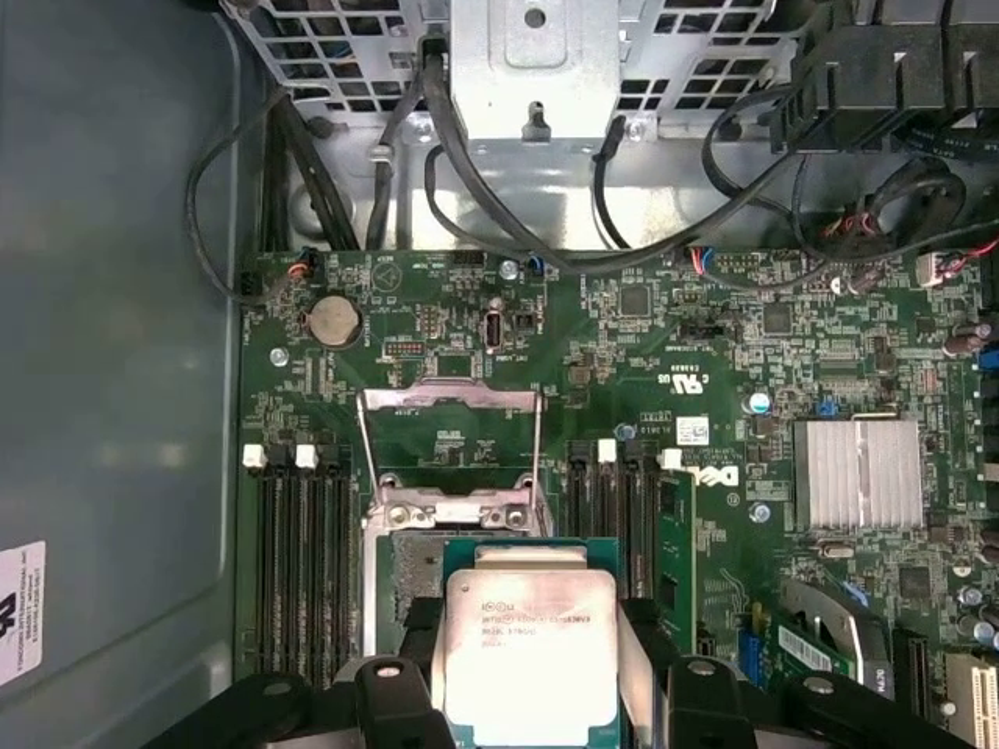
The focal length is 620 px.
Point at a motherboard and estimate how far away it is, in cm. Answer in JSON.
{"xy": [671, 414], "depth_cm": 25.0}
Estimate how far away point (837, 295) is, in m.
0.25
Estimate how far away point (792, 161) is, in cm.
23.3
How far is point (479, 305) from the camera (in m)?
0.26
